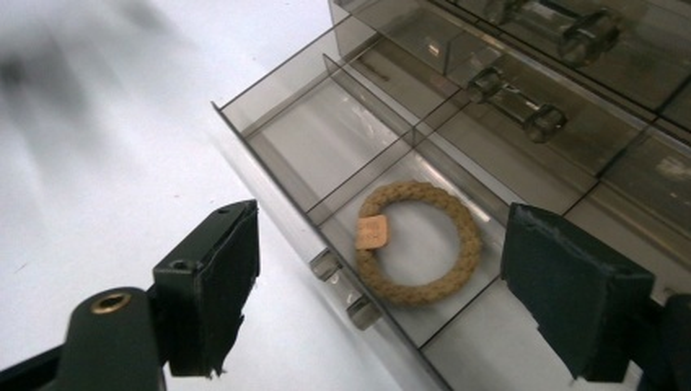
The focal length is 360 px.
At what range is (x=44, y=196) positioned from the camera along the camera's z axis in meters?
0.215

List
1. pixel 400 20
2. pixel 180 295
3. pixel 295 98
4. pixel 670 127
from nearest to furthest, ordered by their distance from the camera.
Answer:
pixel 180 295, pixel 670 127, pixel 400 20, pixel 295 98

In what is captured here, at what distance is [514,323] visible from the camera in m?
0.140

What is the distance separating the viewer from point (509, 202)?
162 mm

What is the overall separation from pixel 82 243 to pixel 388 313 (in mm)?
171

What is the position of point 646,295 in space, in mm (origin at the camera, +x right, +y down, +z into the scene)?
(52, 17, 61)

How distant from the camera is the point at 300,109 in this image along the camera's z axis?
0.688ft

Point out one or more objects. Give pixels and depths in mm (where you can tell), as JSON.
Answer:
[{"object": "tan braided rope ring", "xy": [468, 245]}, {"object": "box", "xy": [522, 98], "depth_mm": 124}]

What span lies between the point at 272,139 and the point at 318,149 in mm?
29

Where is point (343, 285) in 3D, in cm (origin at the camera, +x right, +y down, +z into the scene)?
(-0.1, 3.7, 14.6)

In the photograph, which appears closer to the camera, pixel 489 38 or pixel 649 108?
pixel 649 108

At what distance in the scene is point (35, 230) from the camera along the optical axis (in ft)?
0.668

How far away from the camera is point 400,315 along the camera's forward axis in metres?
0.148

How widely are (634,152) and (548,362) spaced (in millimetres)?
81

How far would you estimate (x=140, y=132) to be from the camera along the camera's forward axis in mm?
225

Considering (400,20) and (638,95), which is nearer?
(638,95)

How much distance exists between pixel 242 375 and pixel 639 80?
170 millimetres

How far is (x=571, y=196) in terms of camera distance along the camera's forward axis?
0.157 meters
